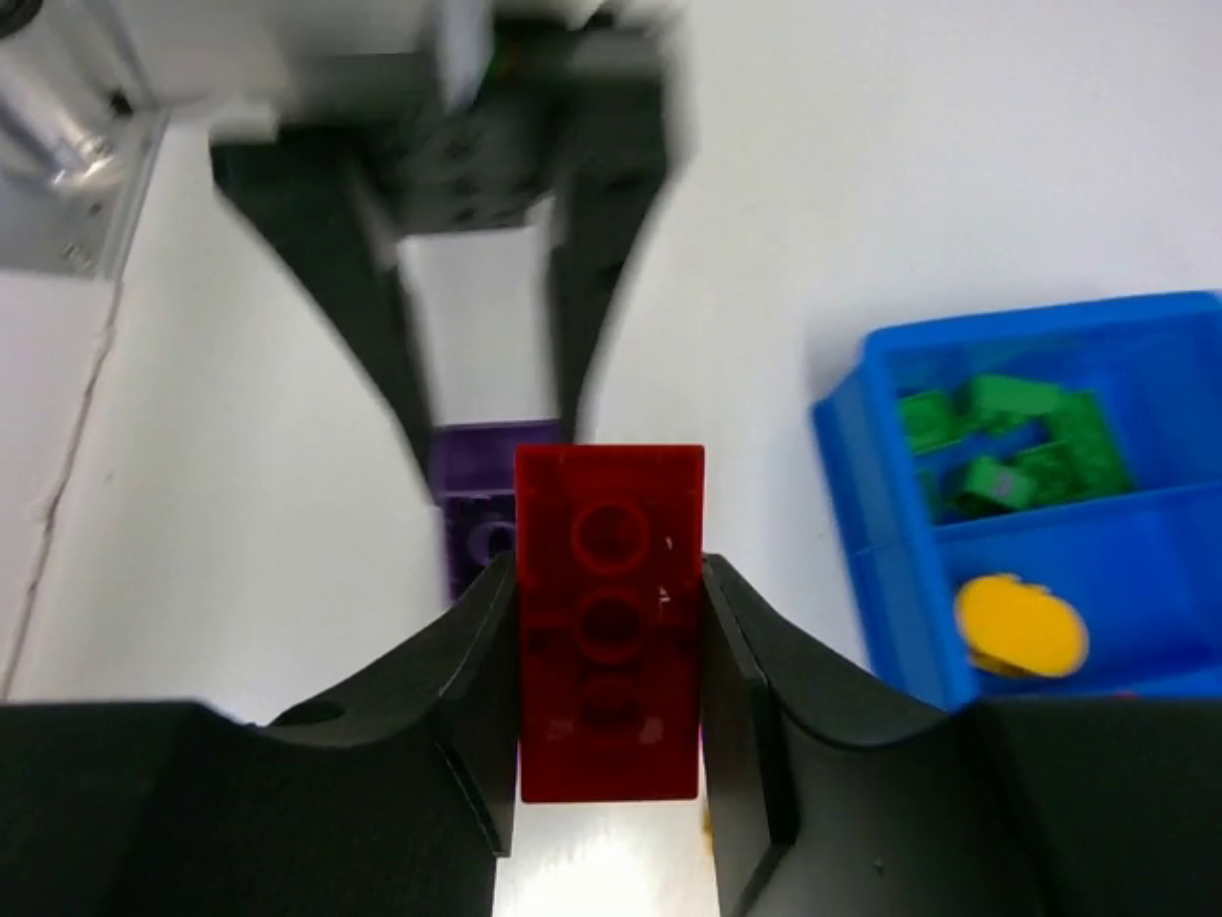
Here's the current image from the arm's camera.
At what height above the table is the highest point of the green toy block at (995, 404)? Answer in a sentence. It reaches 3.6cm.
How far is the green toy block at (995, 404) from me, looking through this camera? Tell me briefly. Approximately 38.7cm.
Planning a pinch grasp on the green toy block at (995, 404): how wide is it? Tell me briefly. Probably around 2.7cm.
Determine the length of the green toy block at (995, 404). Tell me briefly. Best guess, 4.6cm.
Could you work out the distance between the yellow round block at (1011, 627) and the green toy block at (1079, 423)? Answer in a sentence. The distance is about 13.2cm.
